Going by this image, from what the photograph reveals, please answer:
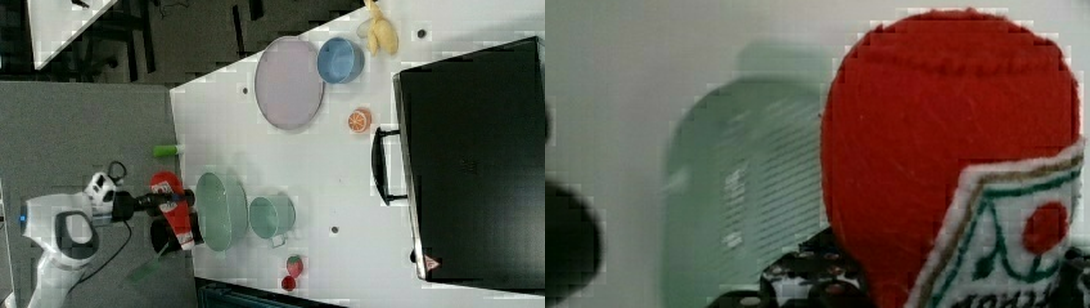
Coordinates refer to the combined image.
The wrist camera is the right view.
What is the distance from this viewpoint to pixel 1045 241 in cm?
11.8

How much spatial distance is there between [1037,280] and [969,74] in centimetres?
5.5

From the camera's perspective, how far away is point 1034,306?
12.4 centimetres

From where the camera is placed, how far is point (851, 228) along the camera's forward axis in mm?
128

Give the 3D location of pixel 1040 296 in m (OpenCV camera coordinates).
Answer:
(0.058, 0.037, 0.124)

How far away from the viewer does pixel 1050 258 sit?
0.12 m

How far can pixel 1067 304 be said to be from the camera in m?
0.12

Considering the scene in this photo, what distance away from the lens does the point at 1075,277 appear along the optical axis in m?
0.12

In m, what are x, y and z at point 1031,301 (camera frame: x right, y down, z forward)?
(0.055, 0.038, 0.123)

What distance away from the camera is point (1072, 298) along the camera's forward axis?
0.398 feet

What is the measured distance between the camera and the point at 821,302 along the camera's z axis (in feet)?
0.34
